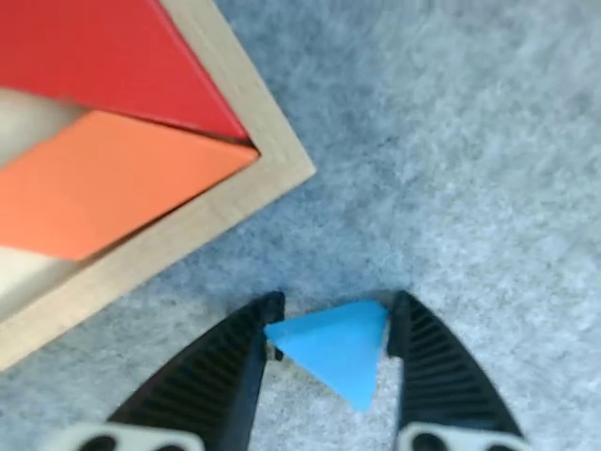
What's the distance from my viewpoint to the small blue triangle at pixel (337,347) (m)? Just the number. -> 0.107
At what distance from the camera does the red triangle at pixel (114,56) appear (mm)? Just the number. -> 83
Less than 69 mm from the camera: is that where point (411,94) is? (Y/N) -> N.
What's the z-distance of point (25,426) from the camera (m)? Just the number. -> 0.120
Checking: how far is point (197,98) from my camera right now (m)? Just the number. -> 0.087
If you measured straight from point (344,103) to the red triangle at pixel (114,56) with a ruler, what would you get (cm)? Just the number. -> 5.1
